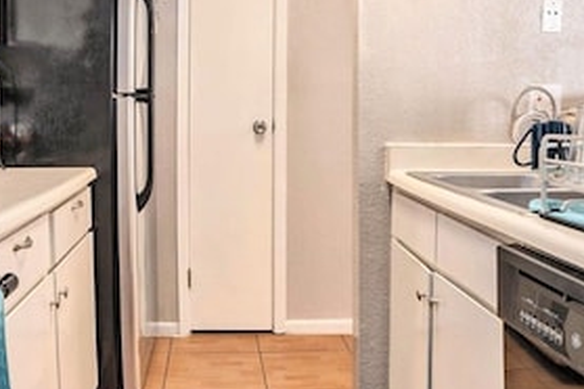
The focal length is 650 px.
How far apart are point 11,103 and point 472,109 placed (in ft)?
5.19

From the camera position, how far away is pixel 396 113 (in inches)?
87.3

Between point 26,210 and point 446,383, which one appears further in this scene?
point 446,383

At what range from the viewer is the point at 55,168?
217cm

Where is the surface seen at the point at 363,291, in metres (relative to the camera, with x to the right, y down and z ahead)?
(0.23, 0.33, 2.31)

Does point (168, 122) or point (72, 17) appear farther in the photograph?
point (168, 122)

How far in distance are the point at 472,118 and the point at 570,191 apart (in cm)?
62

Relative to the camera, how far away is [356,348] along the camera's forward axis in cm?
235

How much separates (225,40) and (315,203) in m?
0.92

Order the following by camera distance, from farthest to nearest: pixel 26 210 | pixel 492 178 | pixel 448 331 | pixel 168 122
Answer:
pixel 168 122, pixel 492 178, pixel 448 331, pixel 26 210

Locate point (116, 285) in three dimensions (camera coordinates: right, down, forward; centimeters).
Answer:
(-64, 32, 230)

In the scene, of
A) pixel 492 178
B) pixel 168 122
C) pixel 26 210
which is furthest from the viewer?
pixel 168 122

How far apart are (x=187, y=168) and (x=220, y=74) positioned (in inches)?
19.4

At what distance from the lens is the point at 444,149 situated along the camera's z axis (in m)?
2.21

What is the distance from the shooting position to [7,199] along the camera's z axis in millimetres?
1464

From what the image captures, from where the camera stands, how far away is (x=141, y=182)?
8.08 feet

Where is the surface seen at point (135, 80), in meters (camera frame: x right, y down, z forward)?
(-0.58, -0.42, 2.28)

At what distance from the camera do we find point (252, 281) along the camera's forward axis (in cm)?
328

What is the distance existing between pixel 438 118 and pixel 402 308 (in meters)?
0.64

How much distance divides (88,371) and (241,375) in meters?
0.81

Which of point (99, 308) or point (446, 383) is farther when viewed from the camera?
point (99, 308)

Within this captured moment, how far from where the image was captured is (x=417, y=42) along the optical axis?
2.20m

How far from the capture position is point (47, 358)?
5.37ft
